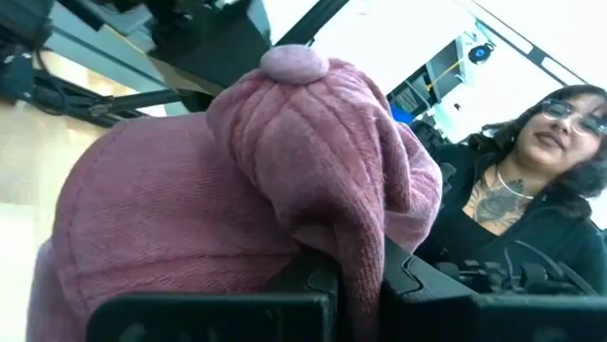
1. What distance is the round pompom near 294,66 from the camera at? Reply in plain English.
From where the picture was taken, the round pompom near 294,66 is about 85 mm away.
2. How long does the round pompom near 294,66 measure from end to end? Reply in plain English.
The span of the round pompom near 294,66 along its longest direction is 20 mm.
